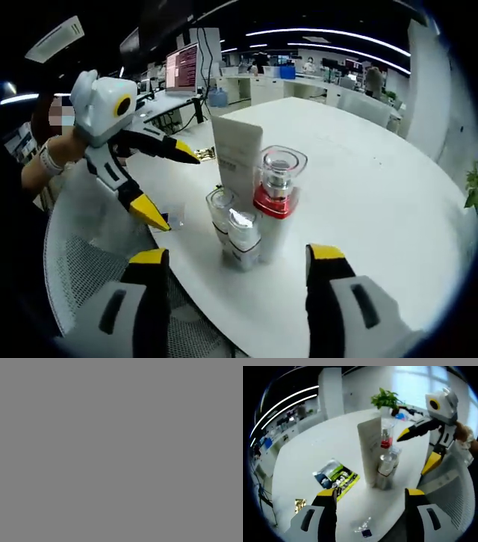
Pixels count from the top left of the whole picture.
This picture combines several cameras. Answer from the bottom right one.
Is it the potted plant @ x=386, y=401 or the spot at pixel x=380, y=486 that's farther from the camera? Reply in plain English.
Answer: I think the potted plant @ x=386, y=401.
How far is the tall white box @ x=369, y=450 from where the picture was taken? Reply in plain English.
Answer: Approximately 12.5 cm.
Tell me: the spot at pixel x=396, y=510 or the spot at pixel x=353, y=486, which is nearer the camera? Reply in plain English.
Answer: The spot at pixel x=396, y=510 is in front.
Which is closest to the camera between the spot at pixel x=342, y=448 and the spot at pixel x=365, y=432? Reply in plain English.
Answer: The nearer one is the spot at pixel x=365, y=432.
The spot at pixel x=365, y=435 is how far from the camera? Reply in plain English.
Answer: 10.6 cm from the camera.
